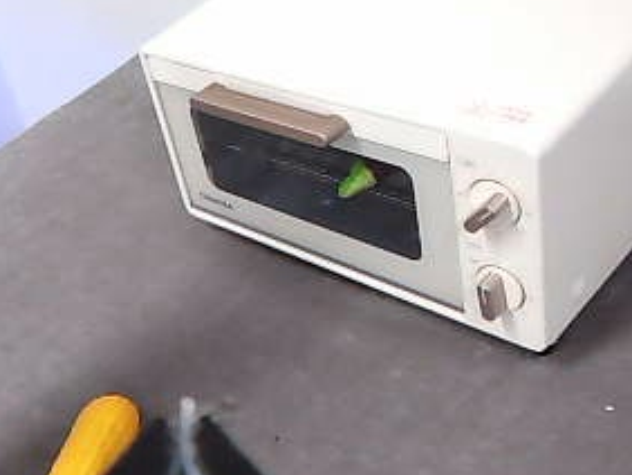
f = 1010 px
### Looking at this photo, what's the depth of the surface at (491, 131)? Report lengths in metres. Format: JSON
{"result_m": 0.648}

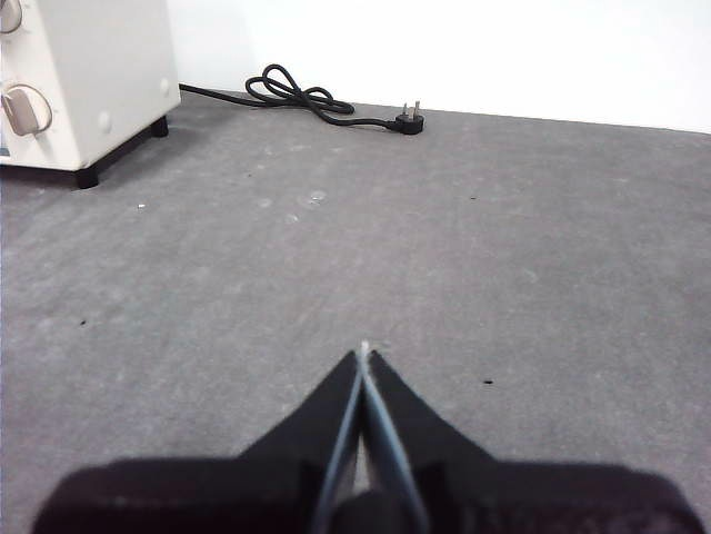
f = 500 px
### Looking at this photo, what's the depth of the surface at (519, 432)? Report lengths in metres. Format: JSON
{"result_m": 0.260}

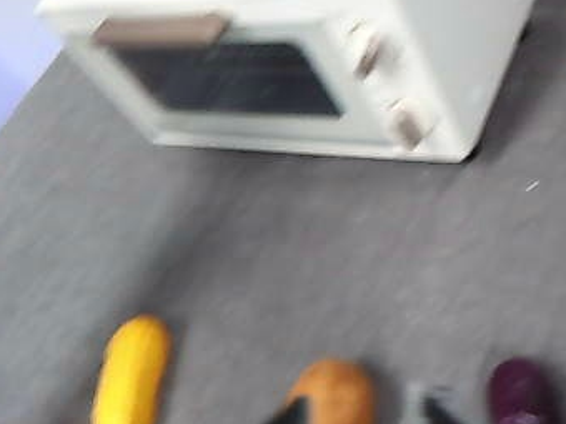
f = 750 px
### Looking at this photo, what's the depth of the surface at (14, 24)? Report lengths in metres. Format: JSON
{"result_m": 1.473}

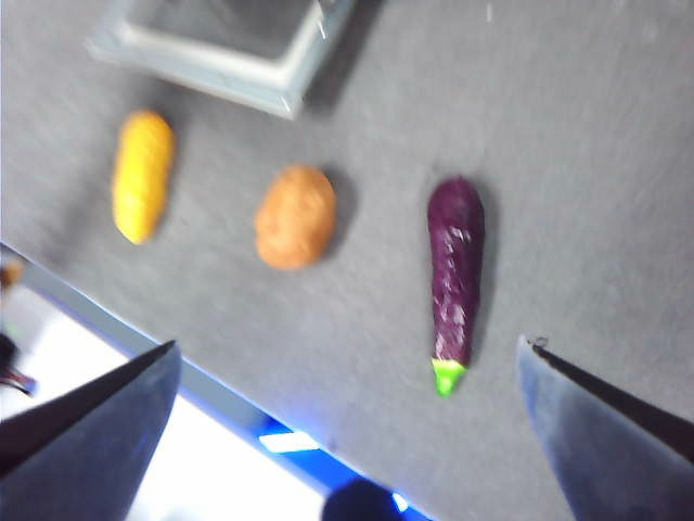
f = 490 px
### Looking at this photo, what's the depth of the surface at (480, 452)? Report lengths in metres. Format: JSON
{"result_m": 0.364}

